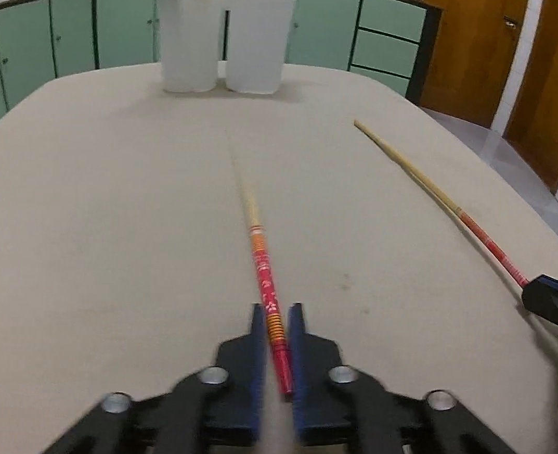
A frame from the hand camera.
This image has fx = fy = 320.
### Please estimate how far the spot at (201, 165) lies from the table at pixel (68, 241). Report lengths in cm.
10.5 cm

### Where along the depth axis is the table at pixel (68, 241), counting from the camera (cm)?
14.7 cm

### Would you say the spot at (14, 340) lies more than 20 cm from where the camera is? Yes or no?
No

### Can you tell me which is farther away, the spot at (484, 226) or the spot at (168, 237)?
The spot at (484, 226)

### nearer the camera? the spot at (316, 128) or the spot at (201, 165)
The spot at (201, 165)

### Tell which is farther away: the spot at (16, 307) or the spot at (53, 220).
The spot at (53, 220)

